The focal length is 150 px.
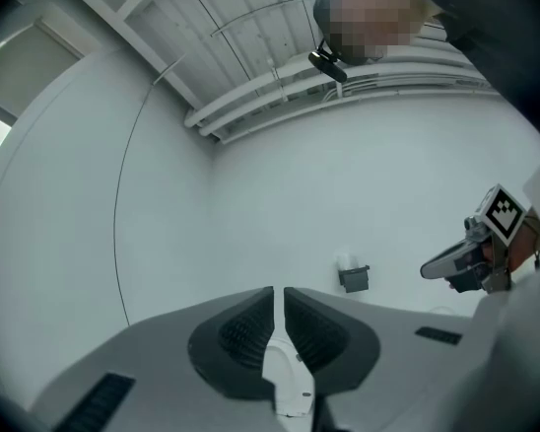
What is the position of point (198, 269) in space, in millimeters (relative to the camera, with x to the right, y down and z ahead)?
(-600, 449, 1154)

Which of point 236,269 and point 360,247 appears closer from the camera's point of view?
point 360,247

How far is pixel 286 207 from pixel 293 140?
709 mm

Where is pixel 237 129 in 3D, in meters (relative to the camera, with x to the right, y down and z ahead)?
(-0.439, -1.149, 1.802)

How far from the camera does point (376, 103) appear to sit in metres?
1.105

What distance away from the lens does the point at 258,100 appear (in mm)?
1202

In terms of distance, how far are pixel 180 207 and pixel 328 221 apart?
3.875ft

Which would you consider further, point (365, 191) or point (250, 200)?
point (250, 200)

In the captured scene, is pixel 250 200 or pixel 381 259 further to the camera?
pixel 250 200

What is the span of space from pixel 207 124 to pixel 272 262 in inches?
61.72

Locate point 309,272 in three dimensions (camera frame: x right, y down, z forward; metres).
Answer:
(0.267, 0.387, 0.952)

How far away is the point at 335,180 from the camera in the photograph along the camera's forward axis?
1067 mm

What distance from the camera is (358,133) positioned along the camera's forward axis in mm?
1096

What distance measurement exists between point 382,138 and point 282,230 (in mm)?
1180

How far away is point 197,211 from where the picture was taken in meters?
1.330

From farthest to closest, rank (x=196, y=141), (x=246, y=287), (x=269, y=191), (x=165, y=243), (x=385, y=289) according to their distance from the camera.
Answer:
(x=196, y=141) > (x=269, y=191) > (x=246, y=287) > (x=165, y=243) > (x=385, y=289)

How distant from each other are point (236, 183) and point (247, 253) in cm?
70.8

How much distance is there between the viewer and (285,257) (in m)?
1.052

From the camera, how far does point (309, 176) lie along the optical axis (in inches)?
45.86

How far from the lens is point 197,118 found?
129.0 centimetres

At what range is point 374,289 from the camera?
754mm

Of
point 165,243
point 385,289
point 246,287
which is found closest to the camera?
point 385,289

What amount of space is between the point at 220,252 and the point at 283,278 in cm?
61.8
